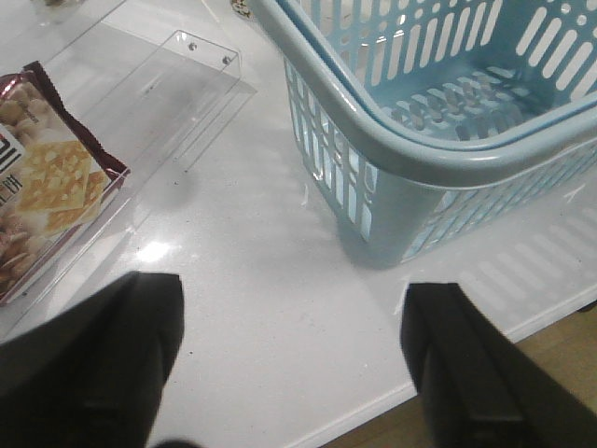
Along the camera's viewing axis, the spot at pixel (105, 233) is forty centimetres out.
The spot at pixel (105, 233) and the spot at pixel (127, 398) are thirty-five centimetres apart.
Comparing the spot at pixel (145, 349) and the spot at pixel (297, 309), the smaller distance from the camera belongs to the spot at pixel (145, 349).
The distance separating the spot at pixel (435, 280) and the spot at pixel (442, 351) is roughly thirty centimetres.
From the viewpoint of this photo, the spot at pixel (127, 398) is seven centimetres away.
A straight line from the spot at pixel (491, 161) to the spot at pixel (145, 349) would be seventeen centimetres long.
The spot at pixel (435, 280) has a depth from the camera of thirty-seven centimetres.
The spot at pixel (491, 161) is at a depth of twenty-one centimetres.
